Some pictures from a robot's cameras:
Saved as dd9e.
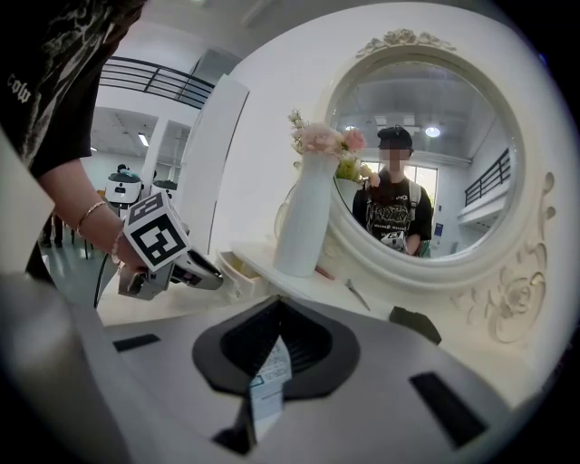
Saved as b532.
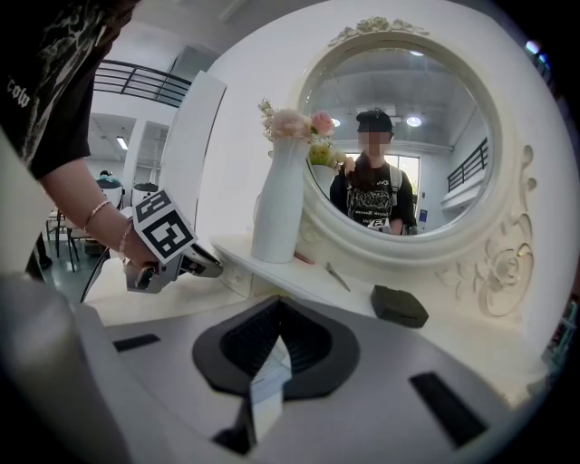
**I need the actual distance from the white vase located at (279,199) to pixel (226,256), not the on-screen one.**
156 millimetres

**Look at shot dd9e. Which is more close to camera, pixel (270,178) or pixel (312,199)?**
Pixel (312,199)

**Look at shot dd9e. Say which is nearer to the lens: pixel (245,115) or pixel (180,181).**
Pixel (245,115)

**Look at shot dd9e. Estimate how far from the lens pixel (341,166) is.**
330 millimetres

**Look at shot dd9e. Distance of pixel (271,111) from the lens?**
520 millimetres

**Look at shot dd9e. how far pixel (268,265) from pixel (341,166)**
310 millimetres

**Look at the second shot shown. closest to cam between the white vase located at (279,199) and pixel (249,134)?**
The white vase located at (279,199)

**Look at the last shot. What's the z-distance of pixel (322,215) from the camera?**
262 millimetres

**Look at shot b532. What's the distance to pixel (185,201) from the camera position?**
780 millimetres

